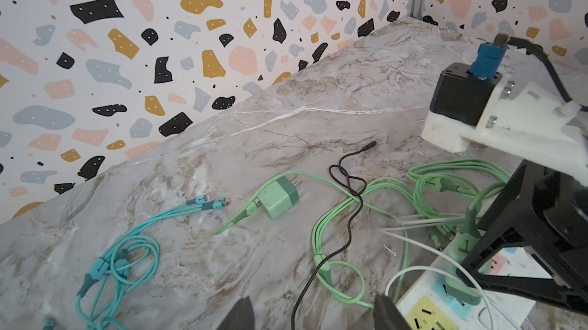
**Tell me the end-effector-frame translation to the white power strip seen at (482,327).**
14.2 cm to the right; 12.8 cm down; 7.4 cm forward

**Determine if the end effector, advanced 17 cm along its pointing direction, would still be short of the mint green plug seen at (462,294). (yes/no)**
no

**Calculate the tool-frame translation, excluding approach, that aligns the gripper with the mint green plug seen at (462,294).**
12.3 cm to the right; 10.1 cm down

